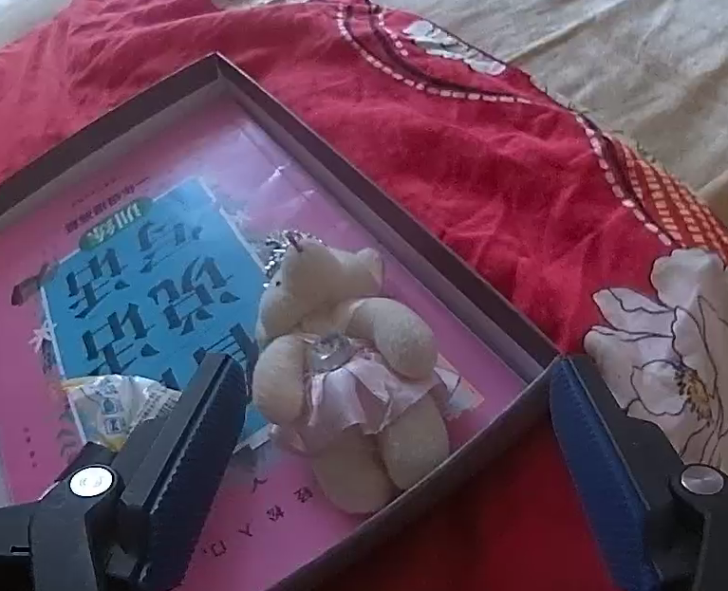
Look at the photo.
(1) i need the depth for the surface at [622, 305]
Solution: approximately 21.5cm
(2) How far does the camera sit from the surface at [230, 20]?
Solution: approximately 40.8cm
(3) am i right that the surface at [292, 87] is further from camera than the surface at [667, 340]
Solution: yep
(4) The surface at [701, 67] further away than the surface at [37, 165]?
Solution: nope
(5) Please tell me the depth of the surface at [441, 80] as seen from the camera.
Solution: approximately 31.5cm
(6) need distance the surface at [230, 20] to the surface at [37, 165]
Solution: approximately 18.5cm
